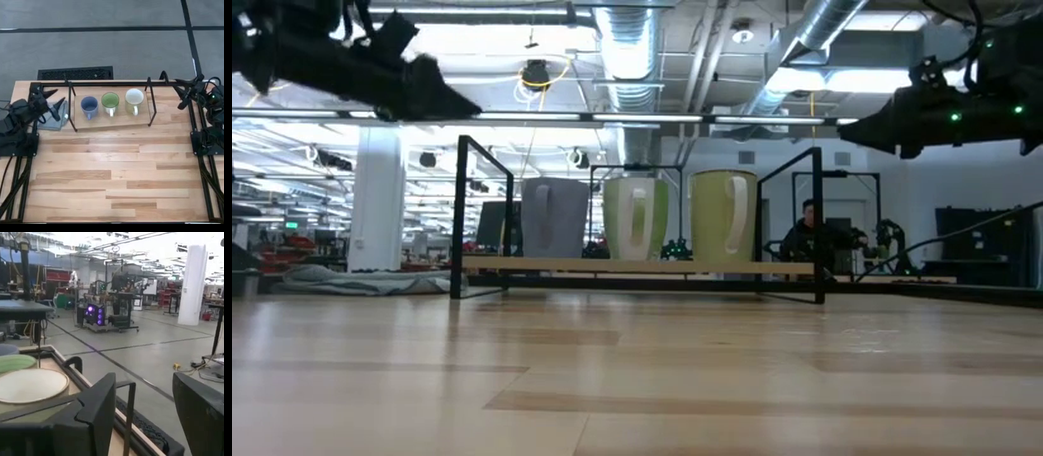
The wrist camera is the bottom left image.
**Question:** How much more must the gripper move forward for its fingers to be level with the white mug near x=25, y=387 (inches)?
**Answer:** 4.8 inches more.

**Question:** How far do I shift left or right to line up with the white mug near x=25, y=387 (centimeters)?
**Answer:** 13.6 centimeters left or so.

